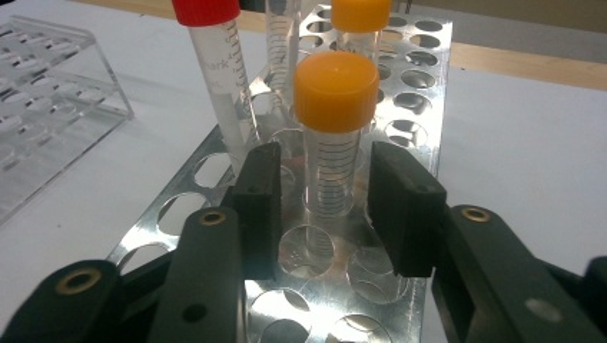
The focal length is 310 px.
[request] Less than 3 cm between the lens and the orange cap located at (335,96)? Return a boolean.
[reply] False
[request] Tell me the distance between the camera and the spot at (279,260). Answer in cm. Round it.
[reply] About 10 cm
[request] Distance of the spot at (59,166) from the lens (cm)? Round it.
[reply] About 22 cm
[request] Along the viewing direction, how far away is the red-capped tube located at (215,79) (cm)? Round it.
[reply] About 12 cm
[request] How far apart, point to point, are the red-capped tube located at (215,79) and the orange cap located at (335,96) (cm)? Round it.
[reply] About 6 cm
